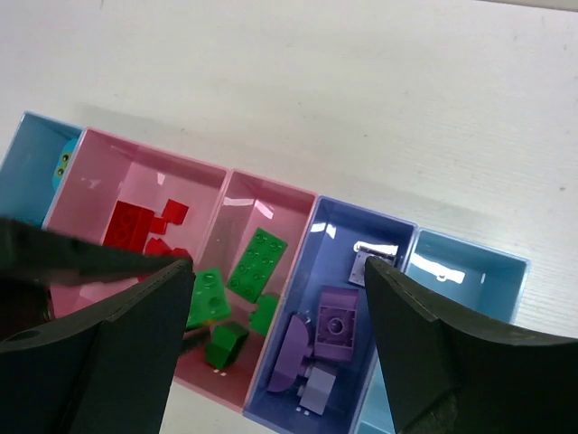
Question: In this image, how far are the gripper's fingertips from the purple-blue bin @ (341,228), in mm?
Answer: 187 mm

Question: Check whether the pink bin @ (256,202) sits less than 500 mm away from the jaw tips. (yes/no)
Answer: yes

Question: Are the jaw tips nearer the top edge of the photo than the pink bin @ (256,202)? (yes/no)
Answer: no

